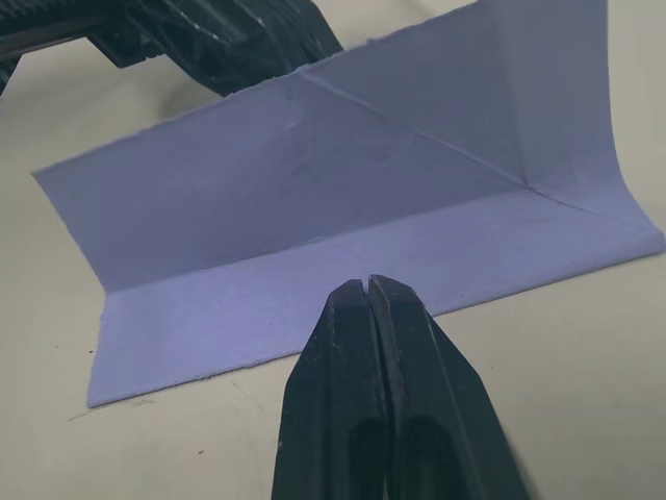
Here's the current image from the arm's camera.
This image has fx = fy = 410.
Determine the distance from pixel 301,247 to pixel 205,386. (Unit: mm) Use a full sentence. Measured in 3D, the distance from pixel 301,247 to pixel 205,386 is 48 millimetres.
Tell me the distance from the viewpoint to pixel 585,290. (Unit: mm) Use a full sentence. In this image, the depth of pixel 585,290 is roughly 100 millimetres.
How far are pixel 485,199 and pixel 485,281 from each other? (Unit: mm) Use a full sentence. The actual distance between pixel 485,199 and pixel 485,281 is close to 27 millimetres.
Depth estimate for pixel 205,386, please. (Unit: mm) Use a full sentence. Pixel 205,386 appears at a camera distance of 106 millimetres.
